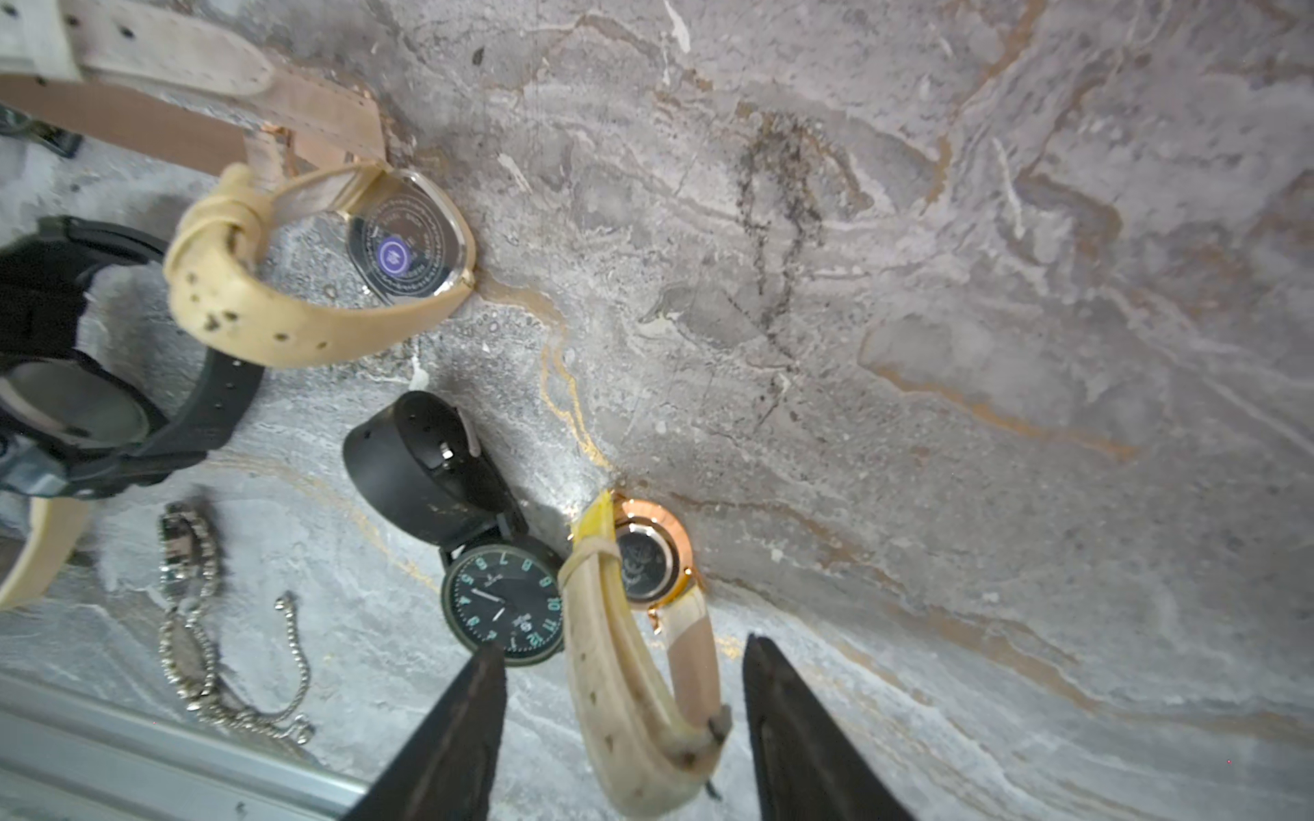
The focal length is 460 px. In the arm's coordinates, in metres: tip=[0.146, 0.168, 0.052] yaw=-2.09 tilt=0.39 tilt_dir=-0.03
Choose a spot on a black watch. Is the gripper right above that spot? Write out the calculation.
Black watch: pixel (421, 468)
Going straight down, the gripper lands at: (658, 577)
Error right in the image ≈ -0.061 m
Error up in the image ≈ 0.031 m
Image right, in the arm's axes = (cos(yaw), sin(yaw)) = (cos(-2.09), sin(-2.09)) = (-0.496, -0.868)
Image up, in the arm's axes = (-sin(yaw), cos(yaw)) = (0.868, -0.496)
Move = error right × image right + error up × image up = -0.061 × (-0.496, -0.868) + 0.031 × (0.868, -0.496) = (0.057, 0.038) m
Target = tip + move = (0.146, 0.168) + (0.057, 0.038) = (0.203, 0.206) m
Length of the move = √(0.057² + 0.038²) = 0.069 m
Lined up (within 0.02 m)? 0.069 ≥ 0.02, so no
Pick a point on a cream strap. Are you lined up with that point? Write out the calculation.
Cream strap: pixel (271, 329)
Going straight down, the gripper lands at: (658, 577)
Error right in the image ≈ -0.060 m
Error up in the image ≈ 0.064 m
Image right, in the arm's axes = (cos(yaw), sin(yaw)) = (cos(-2.09), sin(-2.09)) = (-0.496, -0.868)
Image up, in the arm's axes = (-sin(yaw), cos(yaw)) = (0.868, -0.496)
Move = error right × image right + error up × image up = -0.060 × (-0.496, -0.868) + 0.064 × (0.868, -0.496) = (0.085, 0.020) m
Target = tip + move = (0.146, 0.168) + (0.085, 0.020) = (0.231, 0.188) m
Length of the move = √(0.085² + 0.020²) = 0.087 m
Lined up (within 0.02 m)? 0.087 ≥ 0.02, so no
